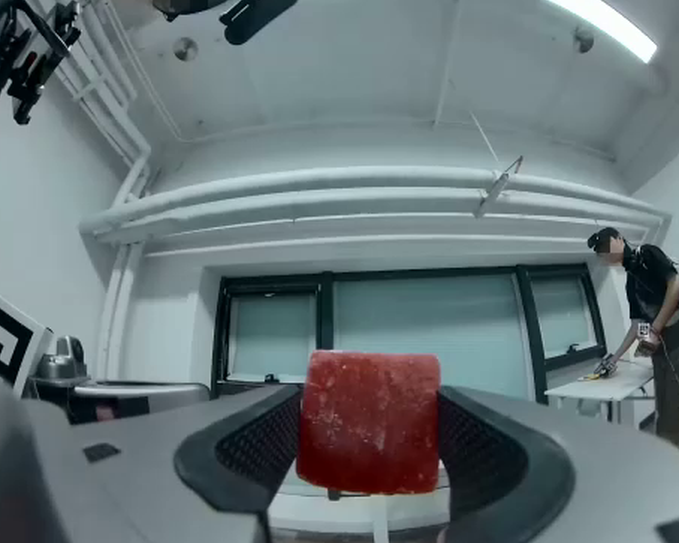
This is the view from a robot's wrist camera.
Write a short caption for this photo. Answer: A gripper holds a red block in a white room while a person works at a table to the right.
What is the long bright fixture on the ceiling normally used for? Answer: Lighting the room
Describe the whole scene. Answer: A gripper with dark, textured fingers holds a red block in the foreground of a white-walled room. Behind it are dark-framed windows with pale coverings, with thick white pipes running above them. On the right, a person in a dark cap and dark shirt leans over a white table.
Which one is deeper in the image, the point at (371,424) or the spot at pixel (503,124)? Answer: The spot at pixel (503,124).
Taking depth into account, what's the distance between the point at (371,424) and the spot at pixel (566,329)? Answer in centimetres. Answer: Around 244 cm.
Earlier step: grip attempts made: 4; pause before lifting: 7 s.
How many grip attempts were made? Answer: There were 4 grip attempts made.
